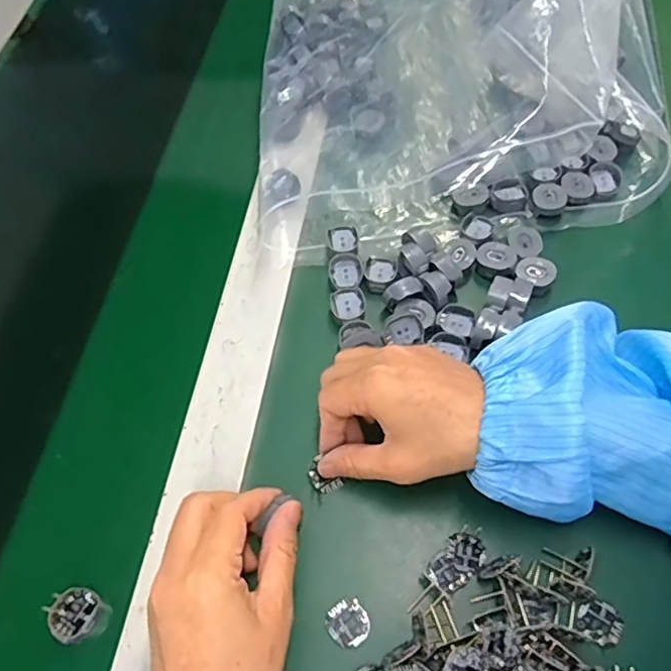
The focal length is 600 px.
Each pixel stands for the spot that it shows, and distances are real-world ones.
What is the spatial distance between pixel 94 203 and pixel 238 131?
41.1cm

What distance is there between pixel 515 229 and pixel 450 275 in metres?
0.08

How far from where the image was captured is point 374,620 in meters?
0.35

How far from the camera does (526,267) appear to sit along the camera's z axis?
1.451ft

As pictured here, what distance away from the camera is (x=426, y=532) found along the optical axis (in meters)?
0.36

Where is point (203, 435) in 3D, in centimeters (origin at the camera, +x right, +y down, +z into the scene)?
(-8.9, 6.7, 40.3)

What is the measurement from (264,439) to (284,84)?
0.32 m

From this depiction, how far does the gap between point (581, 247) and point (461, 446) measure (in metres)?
0.23

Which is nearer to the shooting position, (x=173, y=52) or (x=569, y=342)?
(x=569, y=342)

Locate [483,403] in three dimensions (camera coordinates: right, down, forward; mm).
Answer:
(80, 36, 322)

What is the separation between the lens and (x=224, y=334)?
44.0 cm

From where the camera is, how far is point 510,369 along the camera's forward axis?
32.7 cm

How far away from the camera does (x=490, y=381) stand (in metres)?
0.33

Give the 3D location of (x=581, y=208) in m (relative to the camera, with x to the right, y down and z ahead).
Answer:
(0.197, -0.102, 0.483)

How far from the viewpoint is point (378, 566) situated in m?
0.36

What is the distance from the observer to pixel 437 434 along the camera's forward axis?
1.053 feet

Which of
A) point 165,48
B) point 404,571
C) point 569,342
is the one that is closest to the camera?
point 569,342

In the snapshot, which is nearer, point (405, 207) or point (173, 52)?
point (405, 207)

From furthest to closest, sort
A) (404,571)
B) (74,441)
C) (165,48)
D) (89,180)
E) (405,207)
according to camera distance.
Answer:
(165,48) → (89,180) → (405,207) → (74,441) → (404,571)

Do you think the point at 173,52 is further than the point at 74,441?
Yes

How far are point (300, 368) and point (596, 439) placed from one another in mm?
200

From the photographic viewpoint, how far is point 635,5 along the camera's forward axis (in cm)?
51.8

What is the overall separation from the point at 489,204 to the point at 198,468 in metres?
0.30
